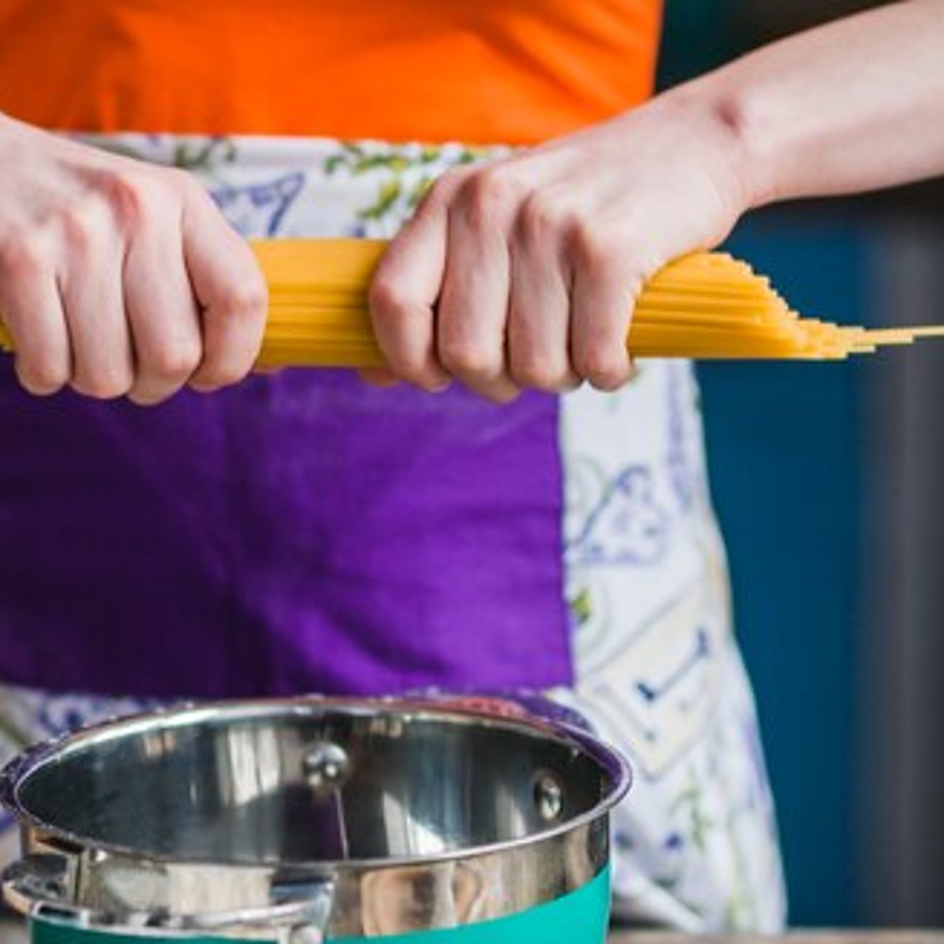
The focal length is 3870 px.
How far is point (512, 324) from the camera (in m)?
1.157
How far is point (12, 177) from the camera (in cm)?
117.6
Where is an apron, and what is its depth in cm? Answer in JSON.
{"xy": [281, 570], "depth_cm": 137.3}
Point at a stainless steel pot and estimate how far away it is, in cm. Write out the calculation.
Position in the image: (321, 910)
Edges: (10, 887), (604, 928)
Span in the image = √((604 − 10)² + (928 − 887)²) = 595 px
Real span ≈ 16.6 cm
Depth = focal length × real span ÷ span in the image = 3870 × 16.6 ÷ 595 = 108.0 cm
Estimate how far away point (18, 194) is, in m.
1.169
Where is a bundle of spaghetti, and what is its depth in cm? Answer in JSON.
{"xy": [344, 310], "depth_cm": 115.3}
